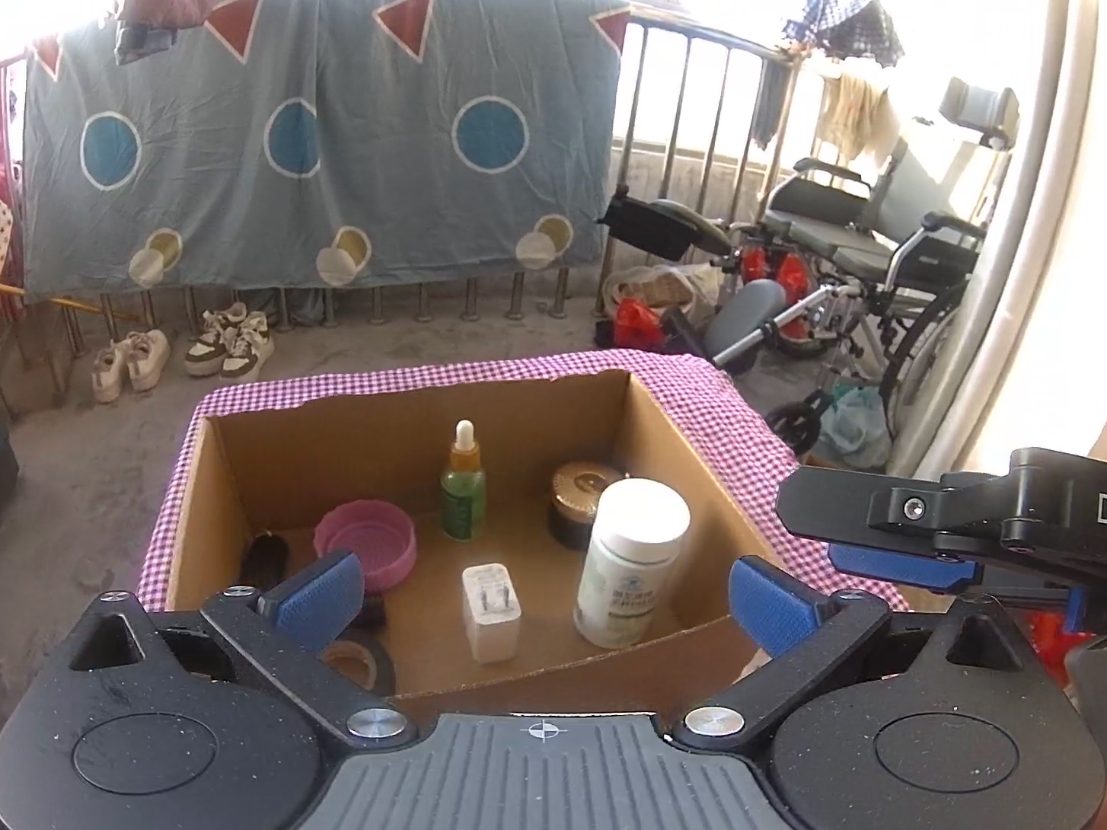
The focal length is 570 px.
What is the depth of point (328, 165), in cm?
125.9
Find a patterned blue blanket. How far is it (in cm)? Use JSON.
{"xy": [317, 135], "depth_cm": 120.2}
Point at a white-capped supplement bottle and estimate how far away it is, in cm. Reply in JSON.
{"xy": [632, 560], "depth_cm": 28.8}
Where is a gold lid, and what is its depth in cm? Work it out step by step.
Position in the image: (579, 505)
Opposite edges: (554, 539), (595, 462)
Apparent size = √((595 − 554)² + (539 − 462)²) = 87 px
Actual size ≈ 6.2 cm
Distance = focal length × actual size ÷ apparent size = 570 × 6.2 ÷ 87 = 40.6 cm
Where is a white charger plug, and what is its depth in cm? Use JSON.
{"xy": [490, 611], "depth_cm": 29.8}
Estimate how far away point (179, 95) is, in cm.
101.4
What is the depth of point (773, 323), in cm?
103.6
